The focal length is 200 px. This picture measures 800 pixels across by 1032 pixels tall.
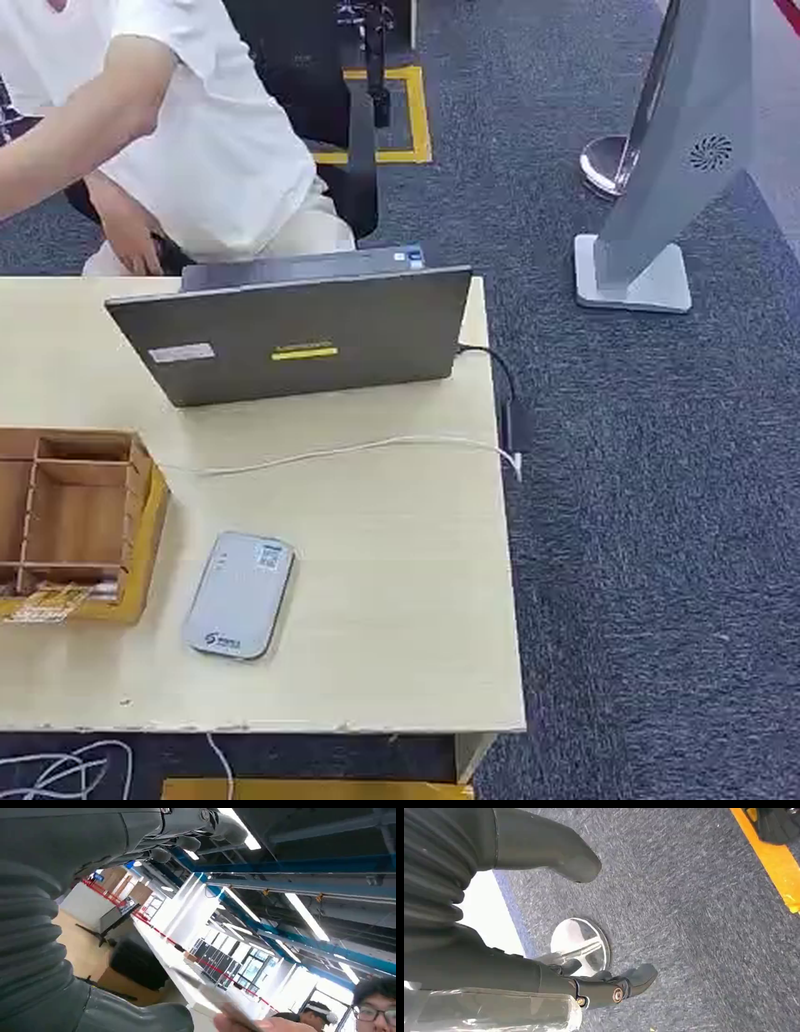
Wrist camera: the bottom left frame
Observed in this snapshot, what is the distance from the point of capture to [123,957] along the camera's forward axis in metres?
0.76

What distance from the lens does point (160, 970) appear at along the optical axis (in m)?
0.79
